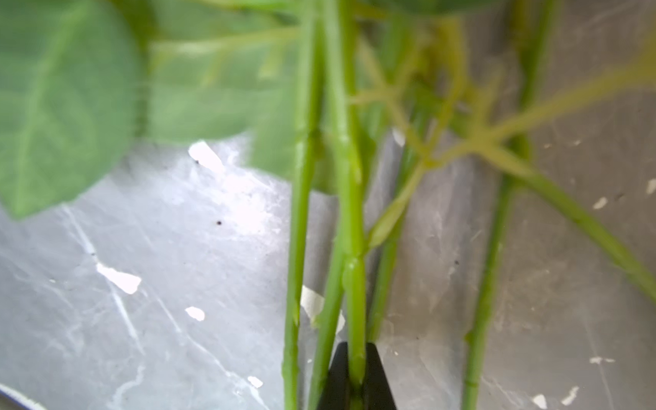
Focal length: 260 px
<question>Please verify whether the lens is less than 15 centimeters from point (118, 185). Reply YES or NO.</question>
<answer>YES</answer>
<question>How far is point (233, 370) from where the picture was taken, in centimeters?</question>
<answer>approx. 10.9 centimeters</answer>
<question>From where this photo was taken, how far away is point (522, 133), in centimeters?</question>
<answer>approx. 7.6 centimeters</answer>
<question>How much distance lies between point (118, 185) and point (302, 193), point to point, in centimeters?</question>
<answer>approx. 5.8 centimeters</answer>
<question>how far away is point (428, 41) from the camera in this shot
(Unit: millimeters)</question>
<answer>approx. 69 millimeters</answer>
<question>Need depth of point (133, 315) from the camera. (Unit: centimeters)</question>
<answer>approx. 10.2 centimeters</answer>
